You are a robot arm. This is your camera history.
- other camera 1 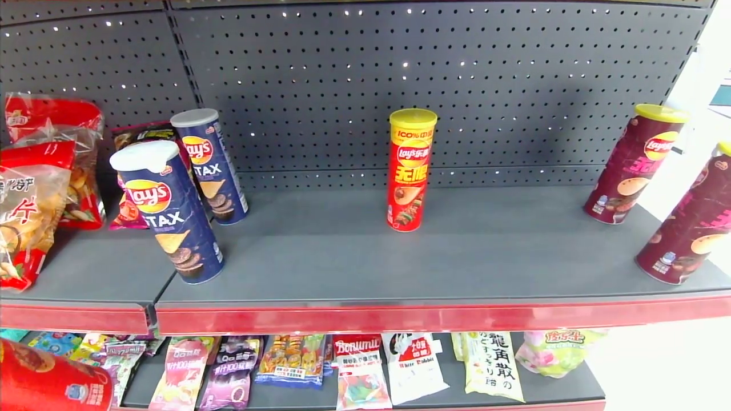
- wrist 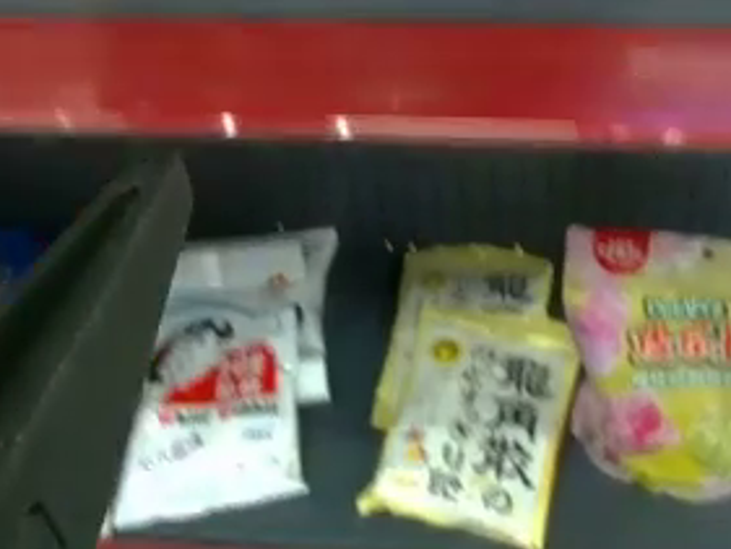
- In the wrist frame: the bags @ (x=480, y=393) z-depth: 667mm
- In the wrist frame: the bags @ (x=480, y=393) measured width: 122mm
